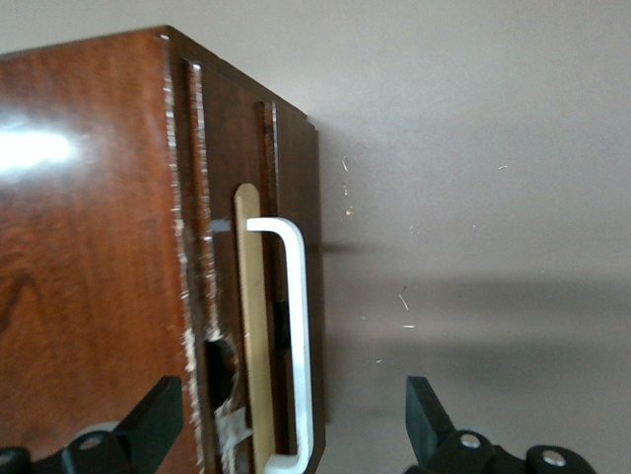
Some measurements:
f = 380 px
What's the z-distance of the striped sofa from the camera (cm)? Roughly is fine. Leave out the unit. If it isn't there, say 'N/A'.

N/A

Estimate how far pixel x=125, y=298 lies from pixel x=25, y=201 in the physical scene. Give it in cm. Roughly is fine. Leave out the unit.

8

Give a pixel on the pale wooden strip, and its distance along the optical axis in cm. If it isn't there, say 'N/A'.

x=253, y=325, 22 centimetres

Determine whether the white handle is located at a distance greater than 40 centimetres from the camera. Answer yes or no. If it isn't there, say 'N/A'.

no

